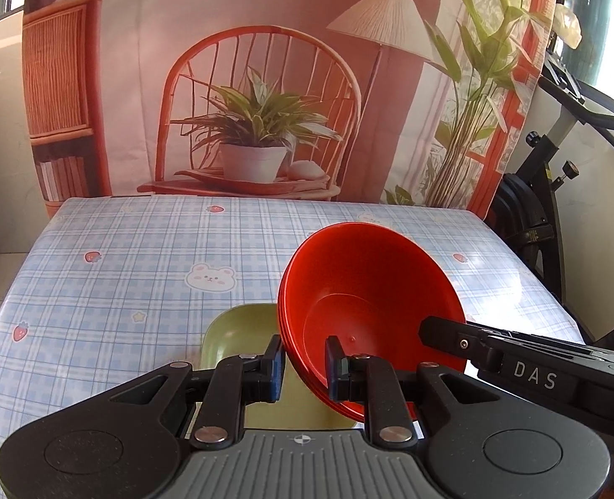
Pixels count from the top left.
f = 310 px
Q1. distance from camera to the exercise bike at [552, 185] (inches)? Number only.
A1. 28.2

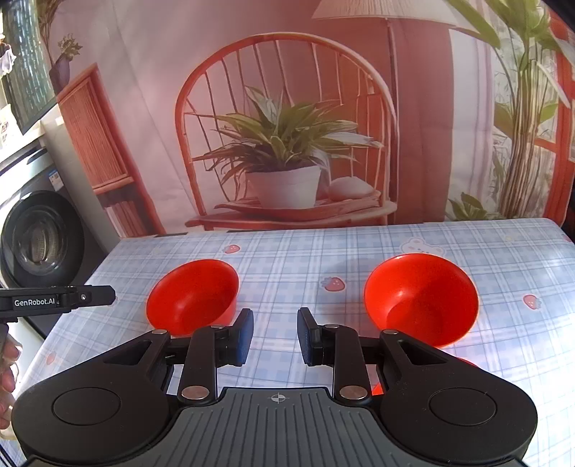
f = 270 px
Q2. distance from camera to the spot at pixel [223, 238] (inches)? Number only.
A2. 18.5

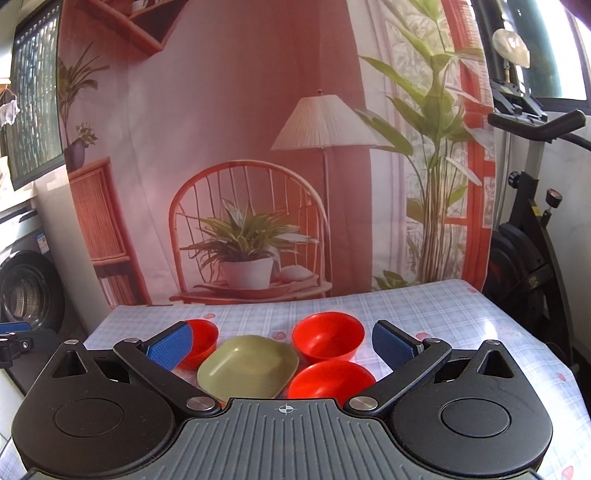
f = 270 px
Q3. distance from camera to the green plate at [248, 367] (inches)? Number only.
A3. 17.4

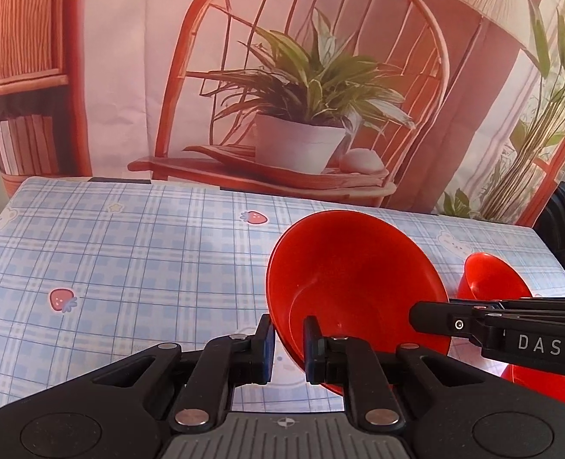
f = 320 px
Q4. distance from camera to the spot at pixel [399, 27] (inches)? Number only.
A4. 14.3

